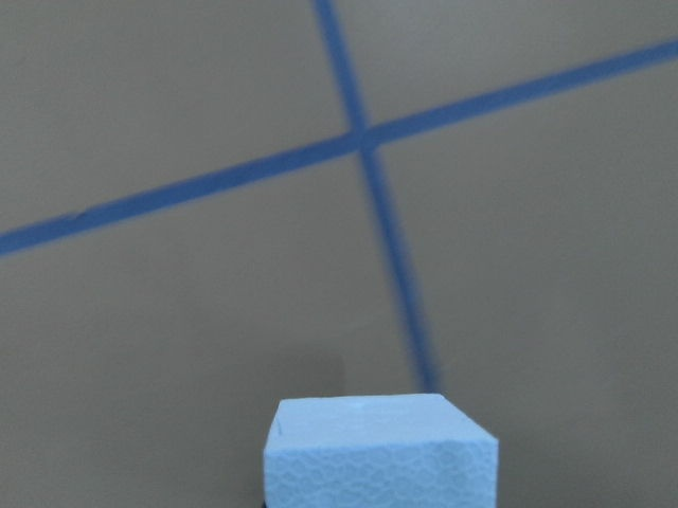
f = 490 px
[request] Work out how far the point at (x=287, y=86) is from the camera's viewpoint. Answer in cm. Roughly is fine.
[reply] 24cm or so.
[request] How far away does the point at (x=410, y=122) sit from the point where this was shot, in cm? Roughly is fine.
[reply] Estimated at 25cm.
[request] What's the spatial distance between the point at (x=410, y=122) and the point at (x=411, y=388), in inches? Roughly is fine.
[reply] About 5in.
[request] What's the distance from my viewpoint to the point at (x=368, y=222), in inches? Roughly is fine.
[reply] Estimated at 9in.
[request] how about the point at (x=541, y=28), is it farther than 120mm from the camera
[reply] Yep
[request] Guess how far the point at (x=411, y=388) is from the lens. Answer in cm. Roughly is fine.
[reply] 23cm, roughly.
